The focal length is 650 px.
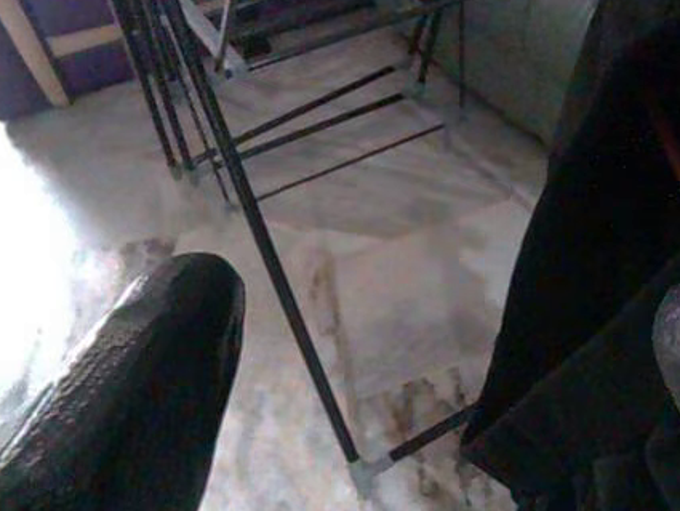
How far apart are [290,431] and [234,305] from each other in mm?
824

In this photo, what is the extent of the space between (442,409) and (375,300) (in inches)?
8.26

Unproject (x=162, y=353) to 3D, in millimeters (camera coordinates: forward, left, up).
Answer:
(74, 19, -11)

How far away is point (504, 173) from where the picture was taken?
1.16m

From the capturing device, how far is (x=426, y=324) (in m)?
0.96

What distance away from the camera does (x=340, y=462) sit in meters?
0.85

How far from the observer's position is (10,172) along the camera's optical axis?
4.514ft

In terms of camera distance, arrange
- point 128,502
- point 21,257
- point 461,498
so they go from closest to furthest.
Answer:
point 128,502 → point 461,498 → point 21,257

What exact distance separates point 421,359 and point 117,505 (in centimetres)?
87.7

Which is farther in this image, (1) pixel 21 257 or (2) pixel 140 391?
(1) pixel 21 257

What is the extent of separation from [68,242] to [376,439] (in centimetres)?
68.0

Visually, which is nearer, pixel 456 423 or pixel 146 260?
pixel 456 423

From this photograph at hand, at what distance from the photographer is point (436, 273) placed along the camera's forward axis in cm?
101.9

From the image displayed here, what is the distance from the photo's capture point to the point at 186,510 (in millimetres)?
80

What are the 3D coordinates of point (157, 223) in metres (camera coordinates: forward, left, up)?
(1.202, 0.318, 0.057)

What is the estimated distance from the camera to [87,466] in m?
0.06

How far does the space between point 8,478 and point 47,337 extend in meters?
1.09

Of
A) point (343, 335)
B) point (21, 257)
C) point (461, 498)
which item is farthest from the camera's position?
point (21, 257)

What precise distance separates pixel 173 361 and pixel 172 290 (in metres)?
0.01

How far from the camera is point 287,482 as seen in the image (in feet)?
2.76

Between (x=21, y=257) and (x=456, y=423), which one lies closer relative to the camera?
(x=456, y=423)

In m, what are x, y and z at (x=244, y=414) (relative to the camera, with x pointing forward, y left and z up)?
(0.914, 0.128, -0.216)

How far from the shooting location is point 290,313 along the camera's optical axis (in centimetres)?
71.3
